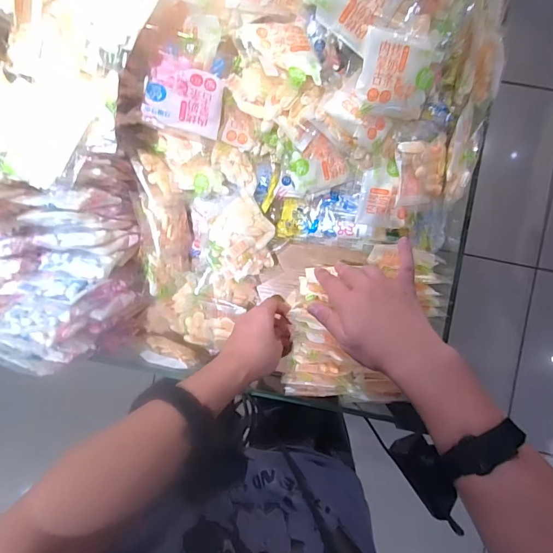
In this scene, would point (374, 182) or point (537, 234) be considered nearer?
point (374, 182)

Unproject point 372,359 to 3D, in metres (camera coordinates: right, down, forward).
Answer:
(0.094, 0.081, 0.388)

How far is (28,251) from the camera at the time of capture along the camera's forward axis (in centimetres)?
48.2

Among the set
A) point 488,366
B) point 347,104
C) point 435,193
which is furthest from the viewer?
point 488,366

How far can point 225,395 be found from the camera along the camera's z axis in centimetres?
40.8

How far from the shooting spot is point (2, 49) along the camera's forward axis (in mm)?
377

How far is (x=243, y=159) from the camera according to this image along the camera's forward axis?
51.3 cm

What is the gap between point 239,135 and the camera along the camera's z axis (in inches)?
18.97

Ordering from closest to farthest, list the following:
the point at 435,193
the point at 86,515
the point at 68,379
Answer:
the point at 86,515 < the point at 435,193 < the point at 68,379

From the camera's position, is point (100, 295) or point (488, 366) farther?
point (488, 366)

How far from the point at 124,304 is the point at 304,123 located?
31.5cm

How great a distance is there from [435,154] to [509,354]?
1131 millimetres

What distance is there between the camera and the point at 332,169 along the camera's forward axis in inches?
19.73

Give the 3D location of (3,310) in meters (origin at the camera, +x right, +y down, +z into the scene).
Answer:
(-0.304, 0.038, 0.442)

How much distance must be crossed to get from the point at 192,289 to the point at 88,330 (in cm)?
14.2

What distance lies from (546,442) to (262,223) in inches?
60.89

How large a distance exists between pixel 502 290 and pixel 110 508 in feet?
4.546

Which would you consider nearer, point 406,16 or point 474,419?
point 474,419

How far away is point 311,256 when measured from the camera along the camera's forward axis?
1.932ft

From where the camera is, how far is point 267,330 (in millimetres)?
480

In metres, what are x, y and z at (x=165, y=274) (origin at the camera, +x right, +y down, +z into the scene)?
(-0.150, -0.003, 0.535)

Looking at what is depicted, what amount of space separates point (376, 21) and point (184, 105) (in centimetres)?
21.5

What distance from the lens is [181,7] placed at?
381mm
